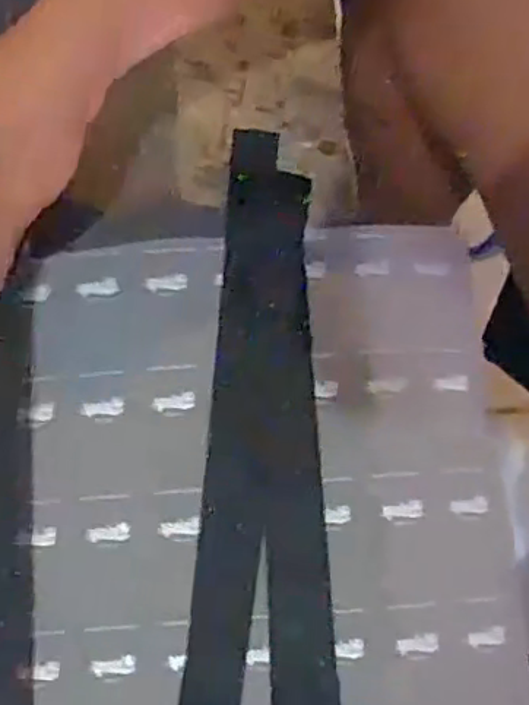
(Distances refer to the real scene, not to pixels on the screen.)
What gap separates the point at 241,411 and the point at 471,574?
138mm

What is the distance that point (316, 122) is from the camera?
44.9cm

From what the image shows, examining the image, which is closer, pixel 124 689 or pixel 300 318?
pixel 124 689

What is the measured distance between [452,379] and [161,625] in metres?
0.191

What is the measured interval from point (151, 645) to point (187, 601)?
2.6 centimetres

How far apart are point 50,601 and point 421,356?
22.1 centimetres

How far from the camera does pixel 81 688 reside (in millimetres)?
385

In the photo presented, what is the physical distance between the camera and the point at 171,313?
0.423m

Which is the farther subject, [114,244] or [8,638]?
[114,244]

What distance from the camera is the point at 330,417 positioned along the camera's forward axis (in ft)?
1.358

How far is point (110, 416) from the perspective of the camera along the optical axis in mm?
415

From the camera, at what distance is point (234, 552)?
0.400m

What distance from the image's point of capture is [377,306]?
1.412 feet

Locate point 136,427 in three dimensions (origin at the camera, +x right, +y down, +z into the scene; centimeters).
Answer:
(-6.4, 3.8, 41.3)

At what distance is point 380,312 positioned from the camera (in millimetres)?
430

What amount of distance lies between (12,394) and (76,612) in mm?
112

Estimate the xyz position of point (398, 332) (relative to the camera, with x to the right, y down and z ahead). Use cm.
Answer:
(6.9, -1.0, 42.9)

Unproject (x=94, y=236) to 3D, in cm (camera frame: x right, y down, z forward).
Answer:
(-8.9, -6.1, 43.3)

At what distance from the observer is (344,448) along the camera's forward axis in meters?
0.411

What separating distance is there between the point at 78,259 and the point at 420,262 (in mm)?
180

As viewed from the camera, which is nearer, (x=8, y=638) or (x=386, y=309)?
(x=8, y=638)
